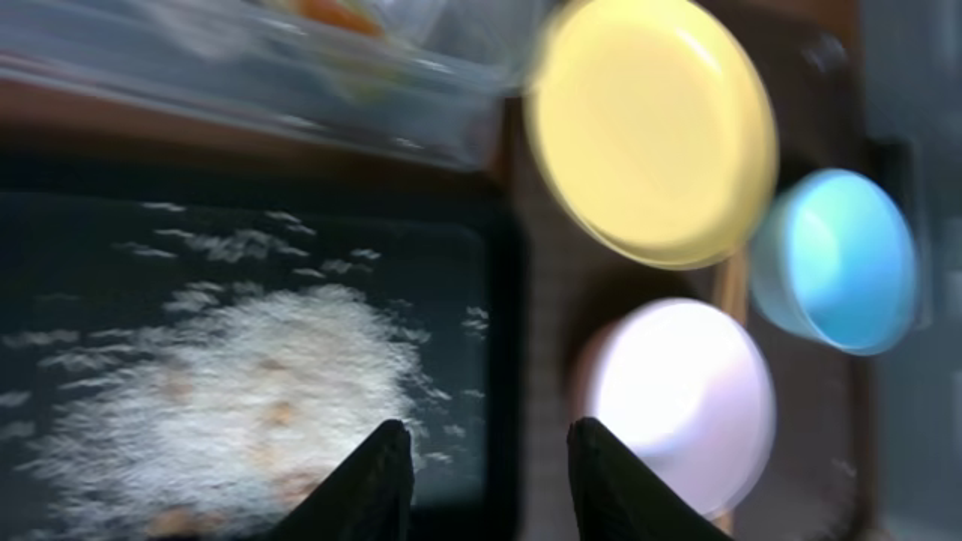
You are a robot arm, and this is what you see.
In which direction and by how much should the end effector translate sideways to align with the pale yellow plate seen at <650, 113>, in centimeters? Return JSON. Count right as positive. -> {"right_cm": 11.3}
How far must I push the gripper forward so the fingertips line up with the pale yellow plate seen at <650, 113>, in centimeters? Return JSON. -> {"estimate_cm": 27.6}
